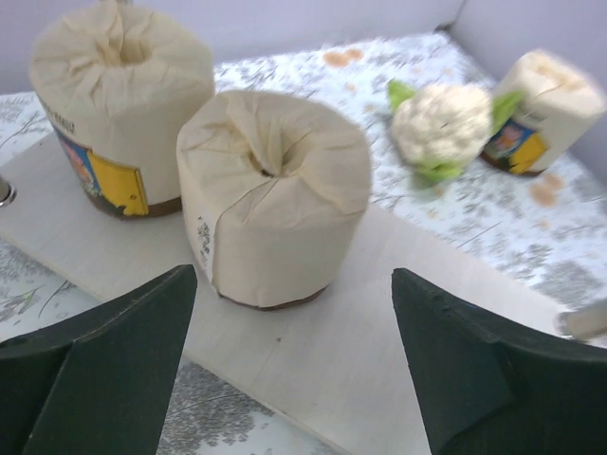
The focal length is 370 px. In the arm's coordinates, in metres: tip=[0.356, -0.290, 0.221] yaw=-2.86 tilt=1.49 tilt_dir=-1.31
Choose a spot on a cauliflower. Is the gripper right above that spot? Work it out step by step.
Cauliflower: pixel (443, 123)
Going straight down, the gripper lands at: (255, 365)
Offset right in the picture ≈ 0.195 m
Offset up in the picture ≈ 0.276 m
Picture right, in the arm's axes = (cos(yaw), sin(yaw)) = (cos(-2.86), sin(-2.86)) = (-0.961, -0.278)
Picture up, in the arm's axes = (-sin(yaw), cos(yaw)) = (0.278, -0.961)
Move = offset right × picture right + offset up × picture up = 0.195 × (-0.961, -0.278) + 0.276 × (0.278, -0.961) = (-0.111, -0.319) m
Target = tip + move = (0.356, -0.290) + (-0.111, -0.319) = (0.245, -0.609) m
Length of the move = √((-0.111)² + (-0.319)²) = 0.338 m
Lined up (within 0.02 m)? 0.338 ≥ 0.02, so no
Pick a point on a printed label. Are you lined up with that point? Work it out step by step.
Printed label: pixel (517, 146)
Going straight down, the gripper lands at: (255, 365)
Offset right in the picture ≈ 0.311 m
Offset up in the picture ≈ 0.284 m
Picture right, in the arm's axes = (cos(yaw), sin(yaw)) = (cos(-2.86), sin(-2.86)) = (-0.961, -0.278)
Picture up, in the arm's axes = (-sin(yaw), cos(yaw)) = (0.278, -0.961)
Move = offset right × picture right + offset up × picture up = 0.311 × (-0.961, -0.278) + 0.284 × (0.278, -0.961) = (-0.220, -0.359) m
Target = tip + move = (0.356, -0.290) + (-0.220, -0.359) = (0.136, -0.649) m
Length of the move = √((-0.220)² + (-0.359)²) = 0.421 m
Lined up (within 0.02 m)? 0.421 ≥ 0.02, so no
